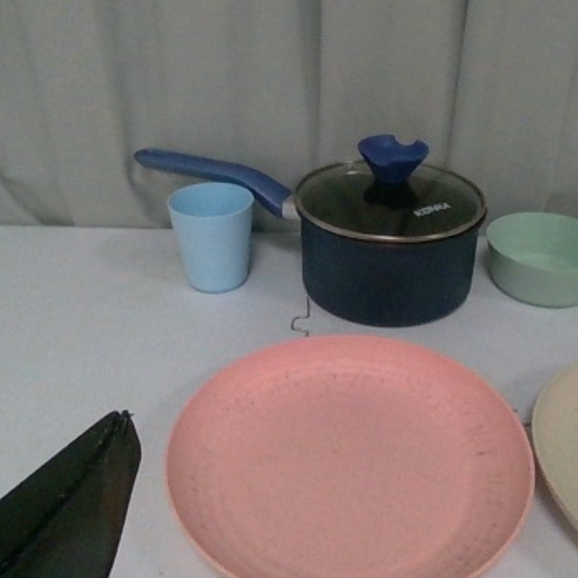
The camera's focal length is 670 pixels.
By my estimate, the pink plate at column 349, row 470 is 43 cm from the camera.
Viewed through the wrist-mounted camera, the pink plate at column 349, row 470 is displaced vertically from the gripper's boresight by 26 cm down.
